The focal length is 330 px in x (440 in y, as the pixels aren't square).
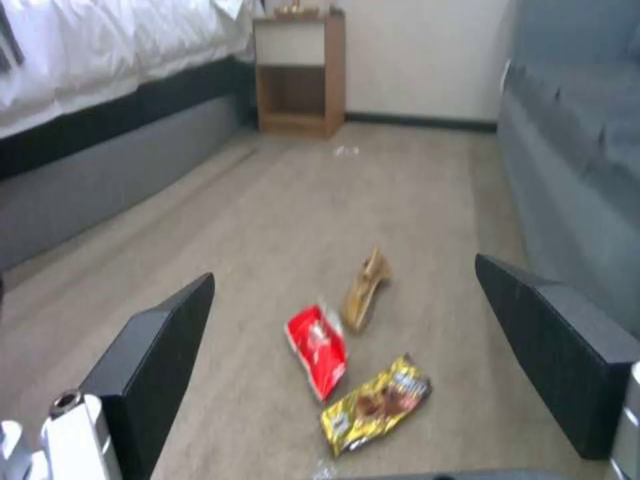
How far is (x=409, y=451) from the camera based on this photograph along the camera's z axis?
48.7 centimetres

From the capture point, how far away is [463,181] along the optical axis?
4.119 ft

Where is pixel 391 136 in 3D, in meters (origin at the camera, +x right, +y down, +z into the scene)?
(0.373, -0.394, 1.713)

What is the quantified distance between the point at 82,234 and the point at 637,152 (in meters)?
1.29

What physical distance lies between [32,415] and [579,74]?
4.523 feet

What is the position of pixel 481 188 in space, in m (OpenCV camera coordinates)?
(0.591, -0.134, 1.198)

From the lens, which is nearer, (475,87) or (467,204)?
(467,204)

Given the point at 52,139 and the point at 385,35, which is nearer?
the point at 52,139

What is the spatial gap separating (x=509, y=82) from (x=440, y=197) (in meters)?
0.42

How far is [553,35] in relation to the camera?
1.36 m

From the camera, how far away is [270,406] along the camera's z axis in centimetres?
55.0

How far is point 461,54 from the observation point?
164.4cm

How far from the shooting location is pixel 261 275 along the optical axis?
0.83 metres

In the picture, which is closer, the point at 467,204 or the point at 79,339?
the point at 79,339

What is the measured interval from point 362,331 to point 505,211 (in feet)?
2.24

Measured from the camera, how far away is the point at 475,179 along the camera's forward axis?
1.26m

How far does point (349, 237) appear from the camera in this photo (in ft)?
3.16

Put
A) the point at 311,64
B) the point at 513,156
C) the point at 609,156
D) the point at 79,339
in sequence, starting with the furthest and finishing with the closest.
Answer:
the point at 311,64, the point at 513,156, the point at 79,339, the point at 609,156

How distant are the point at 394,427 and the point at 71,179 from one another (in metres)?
1.01

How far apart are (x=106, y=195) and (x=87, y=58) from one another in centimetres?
31.4

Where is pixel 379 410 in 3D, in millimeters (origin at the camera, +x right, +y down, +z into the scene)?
(96, 210, 528)

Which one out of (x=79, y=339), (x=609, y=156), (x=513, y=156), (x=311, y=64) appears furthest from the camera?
(x=311, y=64)

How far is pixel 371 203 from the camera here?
1136 mm
